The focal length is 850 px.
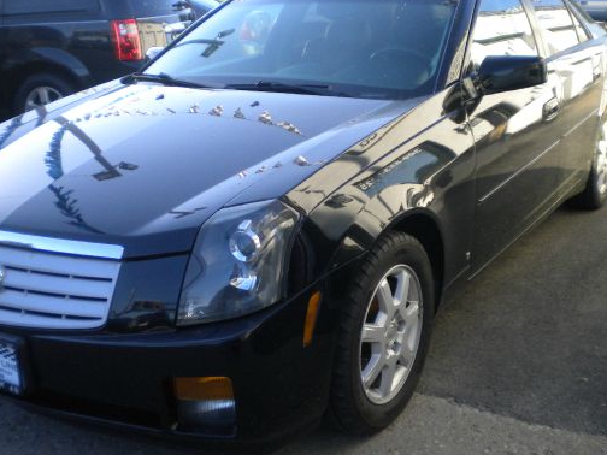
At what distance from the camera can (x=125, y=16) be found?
7.77 m

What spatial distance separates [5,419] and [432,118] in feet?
6.61

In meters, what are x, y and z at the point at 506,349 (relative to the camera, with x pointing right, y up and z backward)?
(0.89, -0.54, -3.79)

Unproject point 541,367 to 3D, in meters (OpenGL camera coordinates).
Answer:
(0.99, -0.58, -3.61)

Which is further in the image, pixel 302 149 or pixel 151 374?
pixel 302 149

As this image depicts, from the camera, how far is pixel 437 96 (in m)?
3.51

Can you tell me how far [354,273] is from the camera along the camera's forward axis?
2.77 metres

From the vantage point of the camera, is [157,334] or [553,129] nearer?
[157,334]

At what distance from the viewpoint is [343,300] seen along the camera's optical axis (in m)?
2.73

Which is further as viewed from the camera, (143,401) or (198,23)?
(198,23)

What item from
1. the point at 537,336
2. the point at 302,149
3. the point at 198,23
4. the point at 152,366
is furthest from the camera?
the point at 198,23

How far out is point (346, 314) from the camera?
2.74 m

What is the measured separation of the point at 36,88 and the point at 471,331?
5.45 m

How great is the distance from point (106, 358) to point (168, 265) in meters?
0.32

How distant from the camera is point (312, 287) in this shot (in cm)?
261

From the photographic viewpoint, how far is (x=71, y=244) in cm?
258

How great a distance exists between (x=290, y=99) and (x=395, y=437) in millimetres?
1440

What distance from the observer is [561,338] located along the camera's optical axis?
3.89 meters

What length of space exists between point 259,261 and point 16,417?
1324 mm

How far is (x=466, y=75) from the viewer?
3732 millimetres

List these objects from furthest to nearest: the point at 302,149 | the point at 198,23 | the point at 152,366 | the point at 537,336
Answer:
the point at 198,23
the point at 537,336
the point at 302,149
the point at 152,366

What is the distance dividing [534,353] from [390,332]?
3.25ft

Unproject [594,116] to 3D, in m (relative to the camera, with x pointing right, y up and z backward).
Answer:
(1.78, 0.68, -5.27)
